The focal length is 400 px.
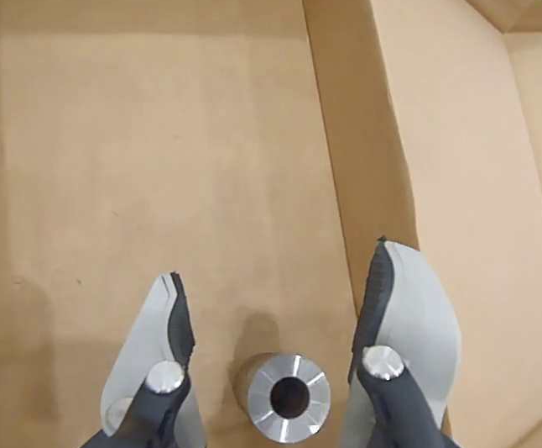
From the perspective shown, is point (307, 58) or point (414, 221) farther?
point (307, 58)

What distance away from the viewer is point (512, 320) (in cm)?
22.1

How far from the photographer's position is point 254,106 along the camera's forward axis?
25.8 centimetres

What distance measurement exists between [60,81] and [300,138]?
0.139 meters

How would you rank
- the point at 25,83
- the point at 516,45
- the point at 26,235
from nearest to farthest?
the point at 26,235
the point at 25,83
the point at 516,45

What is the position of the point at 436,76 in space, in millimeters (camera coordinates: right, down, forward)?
(95, -85, 237)

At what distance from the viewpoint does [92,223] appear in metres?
0.220

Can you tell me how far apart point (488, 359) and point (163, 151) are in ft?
0.690

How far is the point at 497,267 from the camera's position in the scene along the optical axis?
0.224m

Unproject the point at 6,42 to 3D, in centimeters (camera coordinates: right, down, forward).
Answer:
(-14.8, -10.0, 23.6)

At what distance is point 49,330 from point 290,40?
226mm

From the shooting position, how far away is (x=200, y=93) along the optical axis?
0.252 m

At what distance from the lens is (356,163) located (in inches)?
9.14

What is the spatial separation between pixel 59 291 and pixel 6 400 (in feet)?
0.190

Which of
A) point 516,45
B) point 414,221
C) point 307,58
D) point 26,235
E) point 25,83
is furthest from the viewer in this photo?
point 516,45

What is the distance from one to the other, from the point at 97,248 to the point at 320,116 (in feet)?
0.511

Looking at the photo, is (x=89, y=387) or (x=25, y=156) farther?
(x=25, y=156)

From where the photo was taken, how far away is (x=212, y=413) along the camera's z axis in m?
0.206

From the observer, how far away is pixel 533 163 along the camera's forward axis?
32.1 centimetres

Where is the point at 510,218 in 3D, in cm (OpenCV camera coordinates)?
(15.8, -0.4, 25.7)

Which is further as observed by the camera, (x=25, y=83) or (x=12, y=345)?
(x=25, y=83)

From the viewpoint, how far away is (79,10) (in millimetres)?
250

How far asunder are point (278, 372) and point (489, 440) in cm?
11.1
